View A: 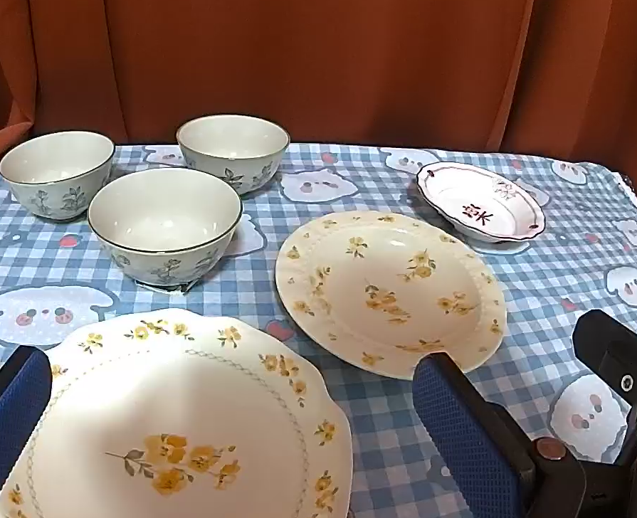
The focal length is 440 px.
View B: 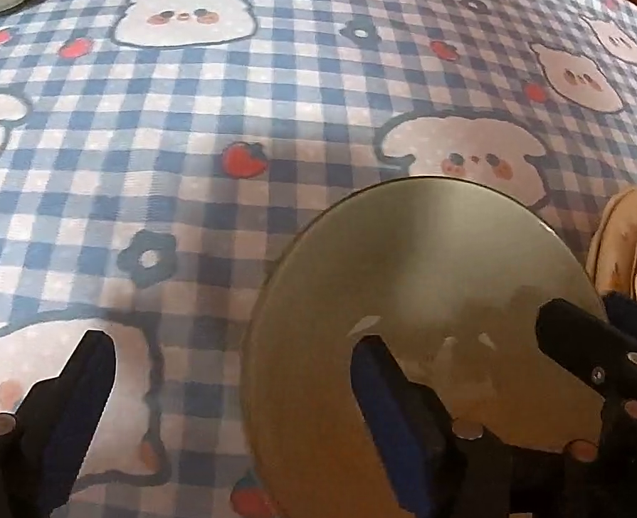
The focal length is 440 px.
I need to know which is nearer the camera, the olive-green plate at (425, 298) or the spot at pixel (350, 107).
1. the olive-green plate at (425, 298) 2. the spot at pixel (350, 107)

1

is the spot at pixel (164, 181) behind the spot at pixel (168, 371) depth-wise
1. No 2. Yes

2

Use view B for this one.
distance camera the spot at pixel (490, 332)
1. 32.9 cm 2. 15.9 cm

2

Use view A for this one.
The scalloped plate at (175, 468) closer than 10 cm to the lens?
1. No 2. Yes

1

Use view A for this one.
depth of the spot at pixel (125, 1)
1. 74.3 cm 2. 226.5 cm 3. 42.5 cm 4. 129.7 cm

3

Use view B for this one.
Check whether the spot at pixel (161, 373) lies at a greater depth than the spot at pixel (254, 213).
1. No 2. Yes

1

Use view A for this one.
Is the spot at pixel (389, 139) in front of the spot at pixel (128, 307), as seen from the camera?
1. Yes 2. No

2

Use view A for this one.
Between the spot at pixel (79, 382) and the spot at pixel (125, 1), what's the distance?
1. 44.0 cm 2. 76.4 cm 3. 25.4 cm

1

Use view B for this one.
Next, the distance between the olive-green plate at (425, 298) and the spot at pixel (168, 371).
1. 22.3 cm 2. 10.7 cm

2

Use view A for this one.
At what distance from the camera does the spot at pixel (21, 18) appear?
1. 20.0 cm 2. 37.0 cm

2

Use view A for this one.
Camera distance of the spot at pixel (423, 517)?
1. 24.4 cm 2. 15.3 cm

1

